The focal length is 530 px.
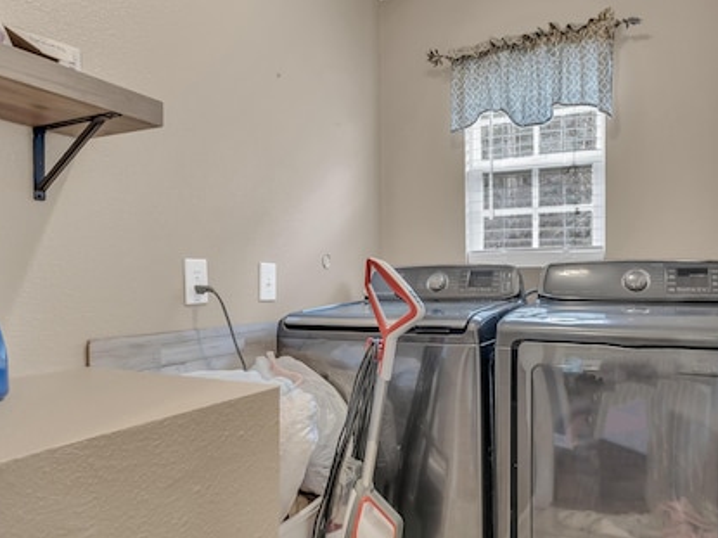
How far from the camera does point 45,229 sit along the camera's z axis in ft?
4.10

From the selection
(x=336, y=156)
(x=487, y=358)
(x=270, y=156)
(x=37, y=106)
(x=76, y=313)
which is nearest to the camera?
(x=37, y=106)

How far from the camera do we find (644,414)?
1.36 metres

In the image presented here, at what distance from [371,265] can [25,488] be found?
3.15ft

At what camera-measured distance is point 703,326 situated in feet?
4.26

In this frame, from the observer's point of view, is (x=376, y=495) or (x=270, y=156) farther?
(x=270, y=156)

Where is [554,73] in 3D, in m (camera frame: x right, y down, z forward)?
(0.88, -0.88, 2.27)

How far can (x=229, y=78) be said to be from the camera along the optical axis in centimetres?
175

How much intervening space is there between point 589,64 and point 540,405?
1.55 meters

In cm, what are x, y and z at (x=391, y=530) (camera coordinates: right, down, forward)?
(9, 68, 139)

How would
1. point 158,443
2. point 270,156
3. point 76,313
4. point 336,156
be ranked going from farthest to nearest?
point 336,156 > point 270,156 > point 76,313 > point 158,443

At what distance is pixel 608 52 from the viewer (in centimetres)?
217

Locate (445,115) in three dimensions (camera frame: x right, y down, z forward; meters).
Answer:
(0.44, -0.77, 2.60)

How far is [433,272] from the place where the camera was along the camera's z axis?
223cm

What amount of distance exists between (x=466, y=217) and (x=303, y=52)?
1052mm

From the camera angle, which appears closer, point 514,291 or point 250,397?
point 250,397

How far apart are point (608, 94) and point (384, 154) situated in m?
1.12

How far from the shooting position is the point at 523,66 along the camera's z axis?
235 cm

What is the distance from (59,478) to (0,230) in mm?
729

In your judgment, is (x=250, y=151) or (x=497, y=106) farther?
(x=497, y=106)

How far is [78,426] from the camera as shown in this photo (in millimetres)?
735

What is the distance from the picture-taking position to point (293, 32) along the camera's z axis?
206 cm

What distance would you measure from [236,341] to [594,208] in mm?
1618
